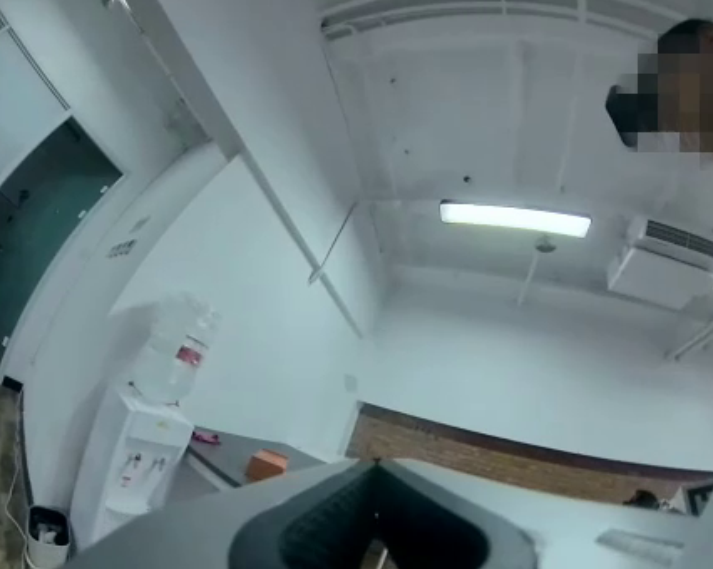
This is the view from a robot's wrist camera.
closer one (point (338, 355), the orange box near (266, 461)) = orange box near (266, 461)
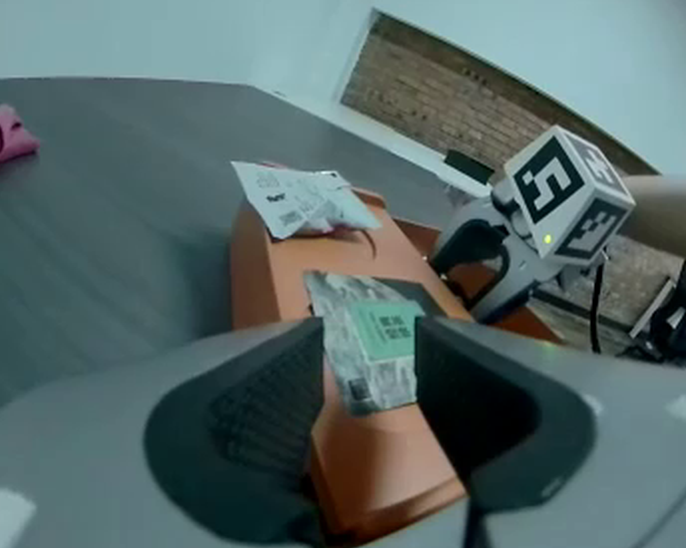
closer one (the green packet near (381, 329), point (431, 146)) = green packet near (381, 329)
